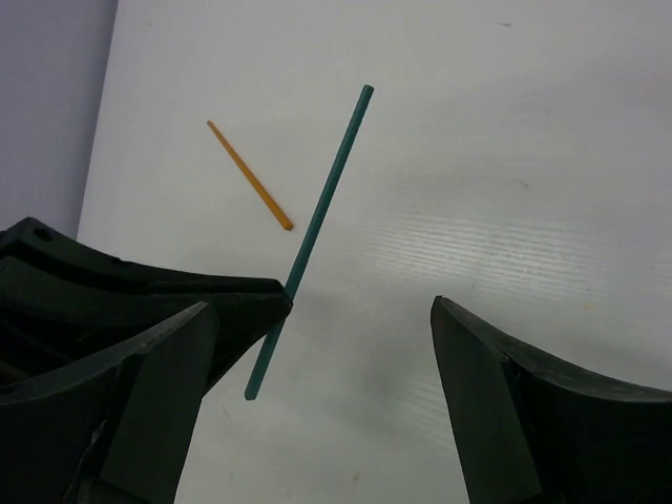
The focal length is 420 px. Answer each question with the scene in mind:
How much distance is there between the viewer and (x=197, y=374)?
0.417 ft

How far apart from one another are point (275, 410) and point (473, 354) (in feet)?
0.909

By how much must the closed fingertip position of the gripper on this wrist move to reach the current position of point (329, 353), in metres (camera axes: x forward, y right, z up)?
(0.167, -0.002, -0.055)

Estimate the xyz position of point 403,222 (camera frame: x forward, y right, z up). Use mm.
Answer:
(287, 45, 23)

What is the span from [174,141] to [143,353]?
46.0 centimetres

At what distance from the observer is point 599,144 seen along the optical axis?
21.7cm

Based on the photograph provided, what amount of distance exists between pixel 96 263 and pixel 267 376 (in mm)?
206

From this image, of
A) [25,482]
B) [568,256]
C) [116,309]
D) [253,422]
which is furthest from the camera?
[253,422]

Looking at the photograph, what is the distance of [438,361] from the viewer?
0.140 m

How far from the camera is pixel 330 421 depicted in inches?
12.14

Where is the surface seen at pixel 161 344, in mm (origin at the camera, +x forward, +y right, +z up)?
(102, -44, -22)

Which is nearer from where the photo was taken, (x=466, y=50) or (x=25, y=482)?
(x=25, y=482)

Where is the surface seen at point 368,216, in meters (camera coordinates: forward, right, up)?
(0.306, 0.022, 0.028)

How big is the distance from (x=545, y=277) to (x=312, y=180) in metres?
0.196

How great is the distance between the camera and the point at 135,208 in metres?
0.542

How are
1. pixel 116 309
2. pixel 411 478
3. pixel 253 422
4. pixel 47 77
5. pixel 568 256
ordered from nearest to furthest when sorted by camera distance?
pixel 116 309
pixel 568 256
pixel 411 478
pixel 253 422
pixel 47 77

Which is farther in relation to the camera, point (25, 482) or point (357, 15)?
point (357, 15)

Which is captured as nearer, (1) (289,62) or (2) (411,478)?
(2) (411,478)

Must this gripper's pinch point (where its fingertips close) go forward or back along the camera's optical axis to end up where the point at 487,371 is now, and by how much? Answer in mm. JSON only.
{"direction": "back", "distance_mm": 56}

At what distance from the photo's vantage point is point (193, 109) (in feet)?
1.572

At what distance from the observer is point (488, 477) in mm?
94

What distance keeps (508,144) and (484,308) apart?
9.9 centimetres

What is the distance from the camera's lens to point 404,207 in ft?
0.943

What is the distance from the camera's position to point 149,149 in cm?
53.7

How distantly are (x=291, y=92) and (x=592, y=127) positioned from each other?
24.9cm

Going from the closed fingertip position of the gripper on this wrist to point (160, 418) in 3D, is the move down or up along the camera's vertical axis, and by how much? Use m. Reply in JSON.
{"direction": "down", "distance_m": 0.021}

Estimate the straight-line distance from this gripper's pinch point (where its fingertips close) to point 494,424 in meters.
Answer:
0.073
